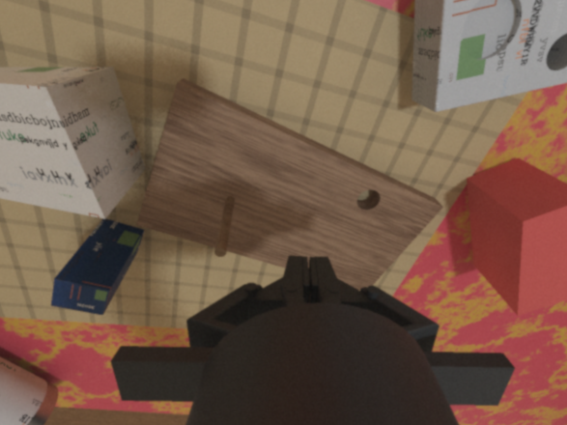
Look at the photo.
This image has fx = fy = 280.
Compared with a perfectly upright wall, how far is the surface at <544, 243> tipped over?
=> roughly 90 deg
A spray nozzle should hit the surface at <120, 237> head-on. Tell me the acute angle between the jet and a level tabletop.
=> roughly 0 deg
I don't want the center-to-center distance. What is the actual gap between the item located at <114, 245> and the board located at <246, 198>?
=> roughly 1.4 centimetres
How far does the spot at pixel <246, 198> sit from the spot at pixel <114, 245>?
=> roughly 9.7 centimetres
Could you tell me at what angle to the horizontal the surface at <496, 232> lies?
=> roughly 90 deg
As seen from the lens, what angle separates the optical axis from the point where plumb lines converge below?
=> roughly 35 deg
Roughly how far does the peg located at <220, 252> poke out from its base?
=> roughly 5.3 centimetres
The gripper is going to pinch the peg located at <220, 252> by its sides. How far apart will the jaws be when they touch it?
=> roughly 0.6 centimetres
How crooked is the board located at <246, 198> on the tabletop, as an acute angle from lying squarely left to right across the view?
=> roughly 26 deg
